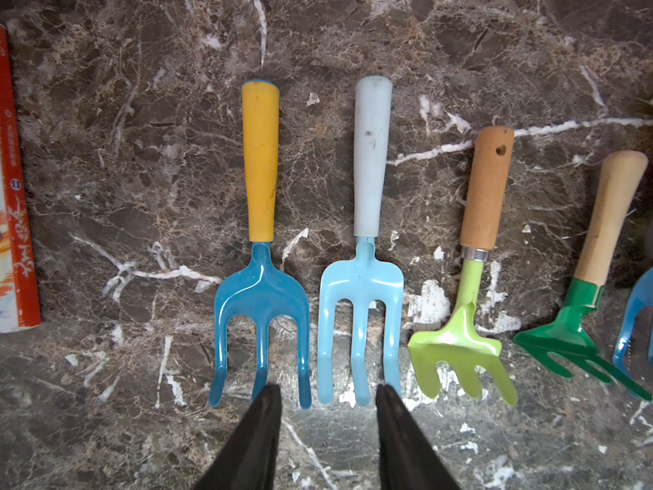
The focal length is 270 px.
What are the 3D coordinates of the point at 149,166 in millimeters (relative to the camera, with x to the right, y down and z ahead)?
(-132, -55, 205)

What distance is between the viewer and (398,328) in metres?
0.211

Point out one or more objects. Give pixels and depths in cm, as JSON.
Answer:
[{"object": "light blue fork", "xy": [362, 288], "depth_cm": 20.4}]

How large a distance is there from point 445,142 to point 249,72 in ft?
0.508

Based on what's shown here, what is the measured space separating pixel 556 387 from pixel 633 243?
0.404 ft

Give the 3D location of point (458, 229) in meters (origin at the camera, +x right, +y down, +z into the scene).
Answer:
(0.102, -0.011, 0.213)

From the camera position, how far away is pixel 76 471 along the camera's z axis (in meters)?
0.218

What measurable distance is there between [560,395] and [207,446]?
0.287m

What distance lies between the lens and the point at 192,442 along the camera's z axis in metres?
0.218

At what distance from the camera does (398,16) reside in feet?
0.665

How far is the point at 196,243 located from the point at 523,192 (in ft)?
0.835

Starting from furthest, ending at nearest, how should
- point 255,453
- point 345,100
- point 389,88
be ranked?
point 345,100 → point 389,88 → point 255,453

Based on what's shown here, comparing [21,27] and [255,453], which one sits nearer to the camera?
[255,453]

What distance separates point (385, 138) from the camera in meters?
0.187

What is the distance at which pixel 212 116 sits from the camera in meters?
0.204

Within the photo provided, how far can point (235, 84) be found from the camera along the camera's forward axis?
20.3 centimetres

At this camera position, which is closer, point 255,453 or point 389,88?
point 255,453

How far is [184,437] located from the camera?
0.715 feet
